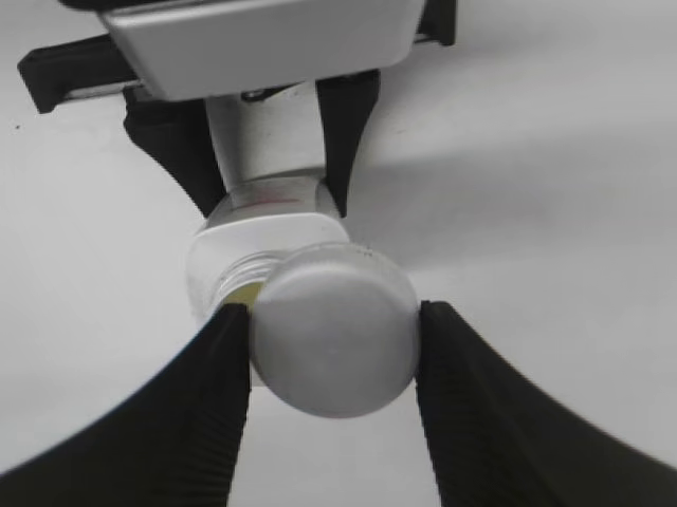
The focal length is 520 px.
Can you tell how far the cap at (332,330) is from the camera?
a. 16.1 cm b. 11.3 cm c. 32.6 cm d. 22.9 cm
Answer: b.
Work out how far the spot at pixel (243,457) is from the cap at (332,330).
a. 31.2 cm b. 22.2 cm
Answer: b.
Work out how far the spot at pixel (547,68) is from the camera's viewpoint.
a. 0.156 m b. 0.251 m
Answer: b.
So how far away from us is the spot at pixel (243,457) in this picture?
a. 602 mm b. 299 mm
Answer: b.
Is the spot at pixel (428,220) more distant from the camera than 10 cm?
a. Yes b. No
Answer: a.
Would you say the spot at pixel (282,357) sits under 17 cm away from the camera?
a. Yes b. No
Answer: a.
